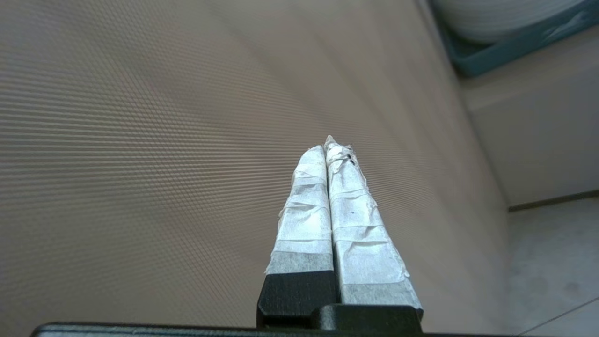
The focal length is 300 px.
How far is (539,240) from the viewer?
667mm

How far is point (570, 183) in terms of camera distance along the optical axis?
613 mm

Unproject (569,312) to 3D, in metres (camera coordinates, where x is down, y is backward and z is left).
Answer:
(0.272, -0.576, -0.514)

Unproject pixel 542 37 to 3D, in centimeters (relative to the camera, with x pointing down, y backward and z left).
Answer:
(-18.8, -42.2, -34.0)

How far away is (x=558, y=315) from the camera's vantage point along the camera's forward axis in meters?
0.584

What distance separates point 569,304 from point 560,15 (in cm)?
53.1

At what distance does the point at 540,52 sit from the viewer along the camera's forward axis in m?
0.438

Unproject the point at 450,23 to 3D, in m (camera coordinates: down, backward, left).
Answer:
(-0.241, -0.491, -0.245)

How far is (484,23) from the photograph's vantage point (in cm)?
44.0

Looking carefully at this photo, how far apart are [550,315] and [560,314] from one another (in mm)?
16

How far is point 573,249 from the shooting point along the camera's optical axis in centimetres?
61.8

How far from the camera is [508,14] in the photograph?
0.415 m

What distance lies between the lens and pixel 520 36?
43.2 cm

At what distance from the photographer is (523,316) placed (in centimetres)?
61.7
